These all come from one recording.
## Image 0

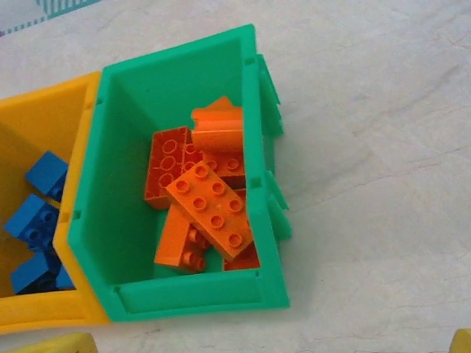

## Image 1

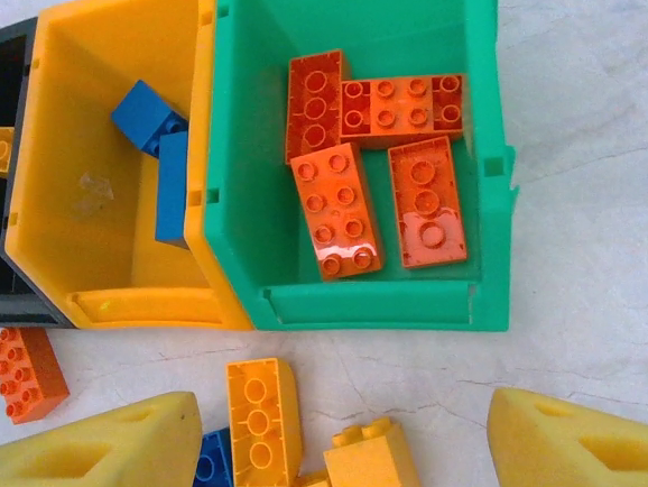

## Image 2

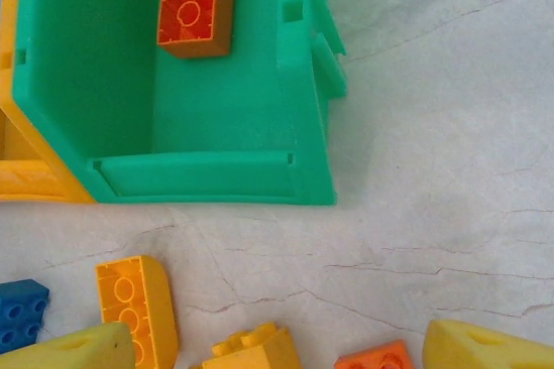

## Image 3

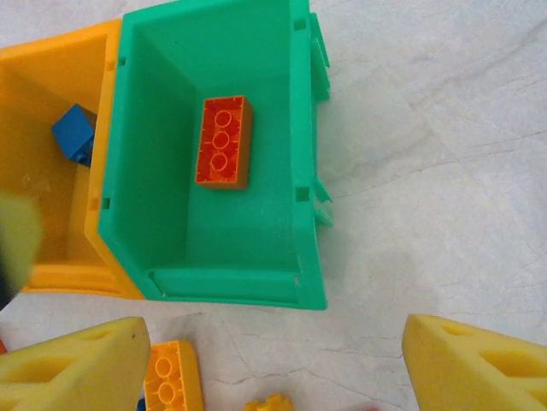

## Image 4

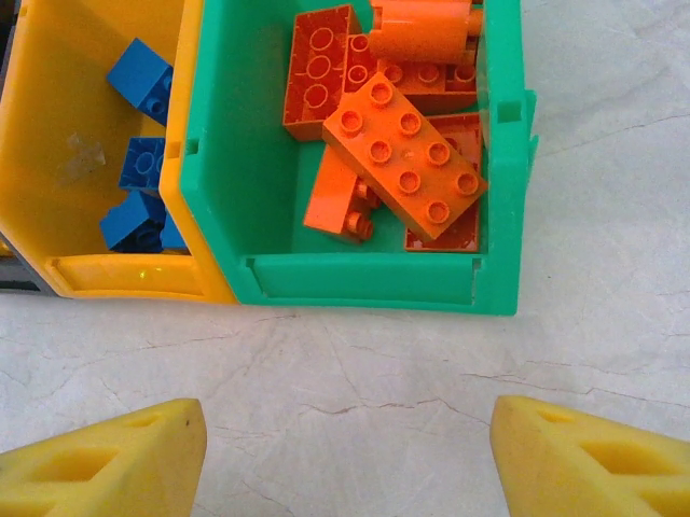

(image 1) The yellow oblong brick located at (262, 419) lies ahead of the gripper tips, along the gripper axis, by 10 centimetres.
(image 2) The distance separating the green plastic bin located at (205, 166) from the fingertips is 9 centimetres.
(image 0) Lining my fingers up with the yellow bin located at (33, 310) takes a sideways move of 16 centimetres to the left.
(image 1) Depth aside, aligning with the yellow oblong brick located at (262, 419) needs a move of 4 centimetres to the left and 11 centimetres down.
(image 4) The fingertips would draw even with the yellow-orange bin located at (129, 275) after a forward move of 12 centimetres.
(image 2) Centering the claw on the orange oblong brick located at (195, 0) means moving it 4 centimetres to the left and 7 centimetres up.
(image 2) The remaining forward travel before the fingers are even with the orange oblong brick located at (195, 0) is 15 centimetres.
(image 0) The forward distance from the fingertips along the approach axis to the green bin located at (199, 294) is 10 centimetres.
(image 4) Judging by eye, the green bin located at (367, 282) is 17 centimetres from the camera.
